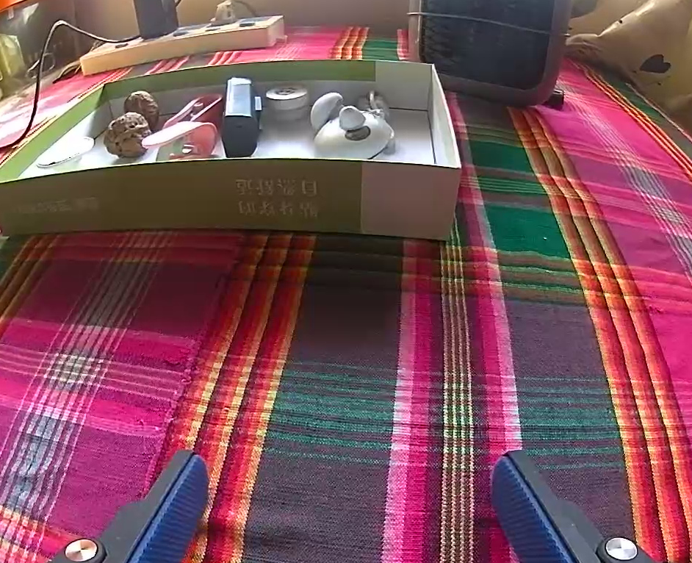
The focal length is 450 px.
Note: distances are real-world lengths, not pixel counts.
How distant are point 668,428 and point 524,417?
57 millimetres

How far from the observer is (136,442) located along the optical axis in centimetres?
12.2

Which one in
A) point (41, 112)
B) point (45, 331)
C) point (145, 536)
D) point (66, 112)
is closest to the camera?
point (145, 536)

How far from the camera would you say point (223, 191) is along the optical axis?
179 mm

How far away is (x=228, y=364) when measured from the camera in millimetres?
144

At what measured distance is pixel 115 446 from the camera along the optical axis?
0.120 metres

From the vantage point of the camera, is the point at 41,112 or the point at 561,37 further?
the point at 41,112

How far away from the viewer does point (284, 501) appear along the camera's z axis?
0.110m

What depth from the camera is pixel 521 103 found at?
30.8cm

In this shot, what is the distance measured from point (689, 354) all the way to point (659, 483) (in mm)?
65

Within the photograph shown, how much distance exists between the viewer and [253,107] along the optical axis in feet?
0.803

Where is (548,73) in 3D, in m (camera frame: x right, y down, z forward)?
(0.145, -0.156, 0.283)

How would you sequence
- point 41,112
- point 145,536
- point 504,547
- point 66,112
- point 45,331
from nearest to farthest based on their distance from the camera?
point 145,536, point 504,547, point 45,331, point 66,112, point 41,112

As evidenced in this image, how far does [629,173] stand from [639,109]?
193 mm

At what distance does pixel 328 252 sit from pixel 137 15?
1.560 feet

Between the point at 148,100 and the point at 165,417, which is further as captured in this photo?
the point at 148,100

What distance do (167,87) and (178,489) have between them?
289mm

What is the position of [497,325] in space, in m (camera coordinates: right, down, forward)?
(0.054, 0.015, 0.155)

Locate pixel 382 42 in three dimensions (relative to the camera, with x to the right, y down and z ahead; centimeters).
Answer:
(4.0, -27.2, 46.2)

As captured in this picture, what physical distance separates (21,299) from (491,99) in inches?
13.04

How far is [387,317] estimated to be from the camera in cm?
15.8

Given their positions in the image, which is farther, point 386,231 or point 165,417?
point 386,231

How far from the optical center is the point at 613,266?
0.593 feet
